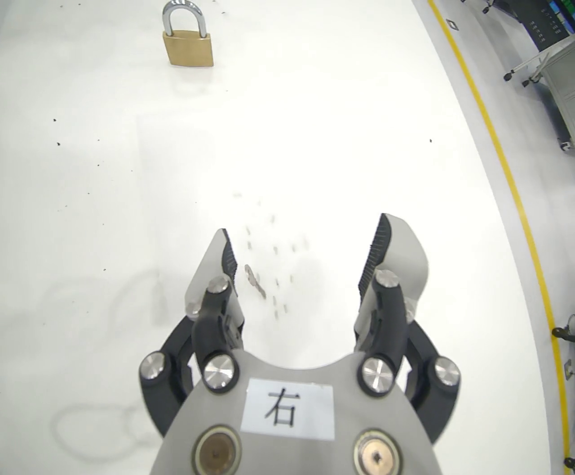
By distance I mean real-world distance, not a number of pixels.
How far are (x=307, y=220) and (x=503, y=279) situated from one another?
27.8 centimetres

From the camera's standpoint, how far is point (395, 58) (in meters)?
0.31

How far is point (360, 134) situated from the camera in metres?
0.26

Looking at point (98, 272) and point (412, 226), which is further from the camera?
point (412, 226)

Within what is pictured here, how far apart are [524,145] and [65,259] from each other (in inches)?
106.73

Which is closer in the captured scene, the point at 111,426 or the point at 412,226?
the point at 111,426

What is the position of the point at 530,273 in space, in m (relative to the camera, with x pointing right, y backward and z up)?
(1.625, -1.372, -0.331)

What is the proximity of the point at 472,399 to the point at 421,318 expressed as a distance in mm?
116

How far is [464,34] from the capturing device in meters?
1.83

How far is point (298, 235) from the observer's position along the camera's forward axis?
213mm

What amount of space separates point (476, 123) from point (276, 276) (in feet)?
6.87

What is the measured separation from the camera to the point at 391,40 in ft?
1.04

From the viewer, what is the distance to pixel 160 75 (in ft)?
0.71

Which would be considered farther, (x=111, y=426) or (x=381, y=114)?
(x=381, y=114)

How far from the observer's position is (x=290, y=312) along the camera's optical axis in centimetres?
19.5

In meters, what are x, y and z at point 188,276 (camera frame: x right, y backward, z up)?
(-0.090, -0.182, -0.044)

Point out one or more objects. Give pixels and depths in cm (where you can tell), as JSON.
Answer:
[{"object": "key", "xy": [255, 281], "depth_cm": 19.4}, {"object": "lock", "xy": [188, 46], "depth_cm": 20.5}, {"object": "white label", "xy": [288, 409]}]

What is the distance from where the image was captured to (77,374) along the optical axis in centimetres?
14.7
